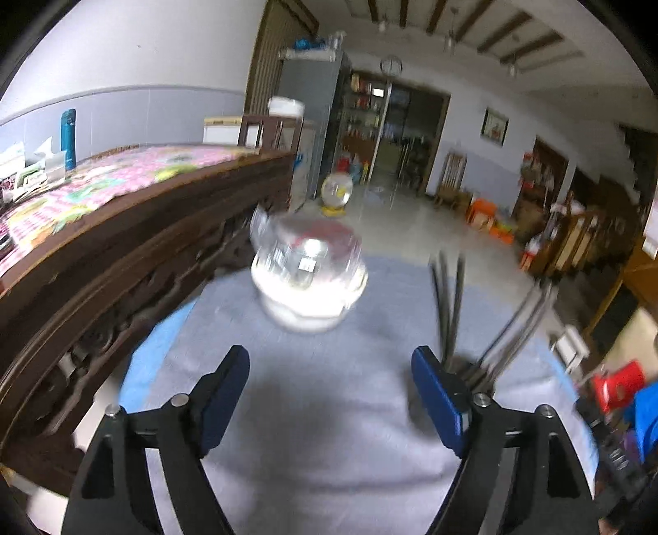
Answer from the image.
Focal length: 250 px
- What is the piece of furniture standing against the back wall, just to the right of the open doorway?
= It is a wooden chair.
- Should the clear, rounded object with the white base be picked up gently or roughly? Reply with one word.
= Gently
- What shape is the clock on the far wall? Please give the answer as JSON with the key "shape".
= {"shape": "round"}
- Depth-wise, point (230, 82) or point (348, 471): which comes first?
= point (348, 471)
- The sticks @ (445, 304): more than 100 mm from the lens or not? (Y/N)
= Y.
- what depth is point (319, 340) at
Report lengths in mm. Just the number.
= 387
